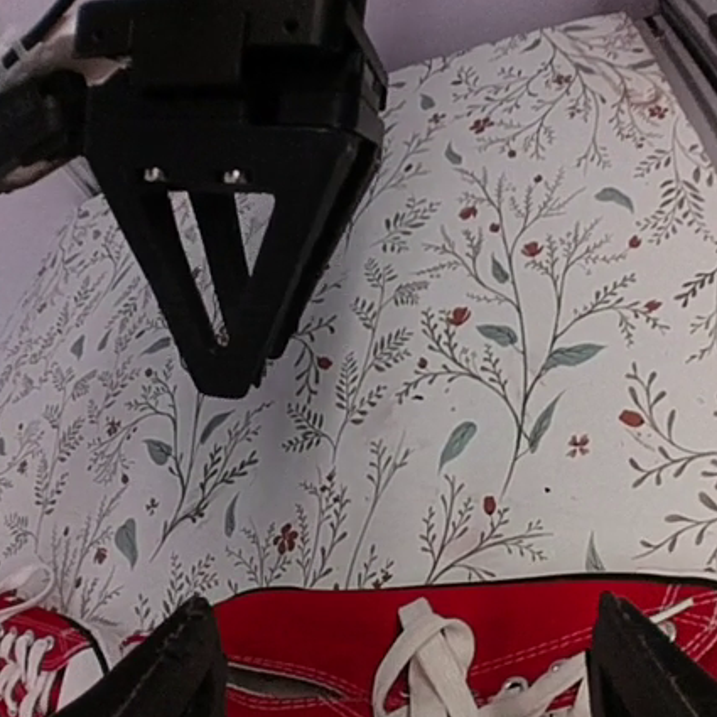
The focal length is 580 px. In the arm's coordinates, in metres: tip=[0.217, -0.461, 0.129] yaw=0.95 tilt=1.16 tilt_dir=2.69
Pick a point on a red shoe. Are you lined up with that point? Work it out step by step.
Red shoe: at (14, 655)
Going straight down, the gripper lands at: (512, 674)
Error right in the image ≈ -0.253 m
Error up in the image ≈ -0.006 m (measured parallel to the ground, though from here the point appears above the landing spot)
Image right, in the arm's axes = (cos(yaw), sin(yaw)) = (cos(0.95), sin(0.95)) = (0.582, 0.813)
Image up, in the arm's axes = (-sin(yaw), cos(yaw)) = (-0.813, 0.582)
Move = error right * image right + error up * image up = -0.253 * (0.582, 0.813) + (-0.006) * (-0.813, 0.582) = (-0.142, -0.209) m
Goal = tip + move = (0.217, -0.461) + (-0.142, -0.209) = (0.075, -0.670) m
Distance to move = sqrt((-0.142)^2 + (-0.209)^2) = 0.253 m
Lined up (within 0.02 m)? 0.253 >= 0.02, so no
